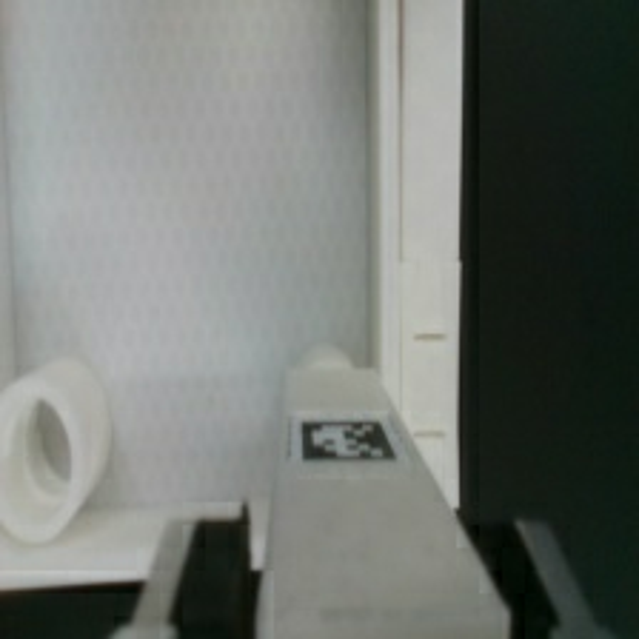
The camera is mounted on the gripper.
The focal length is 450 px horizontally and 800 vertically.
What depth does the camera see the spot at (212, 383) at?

about 18.5 centimetres

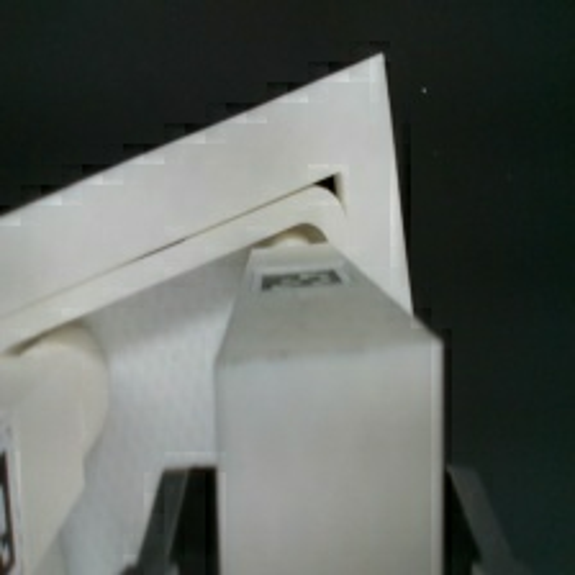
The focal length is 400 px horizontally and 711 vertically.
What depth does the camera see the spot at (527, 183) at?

about 18.2 centimetres

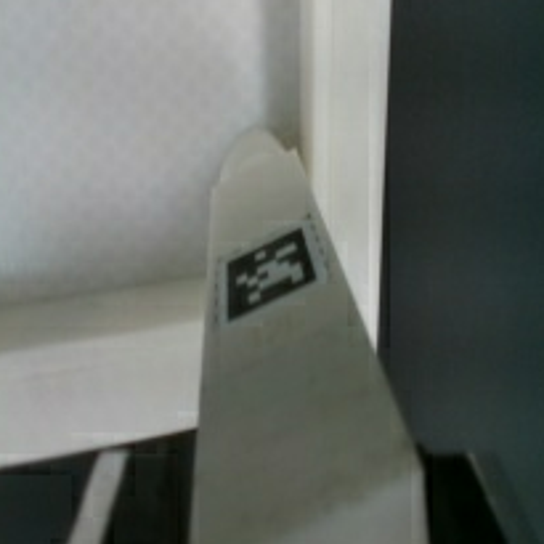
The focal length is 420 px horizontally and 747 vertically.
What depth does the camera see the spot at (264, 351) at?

about 8.5 centimetres

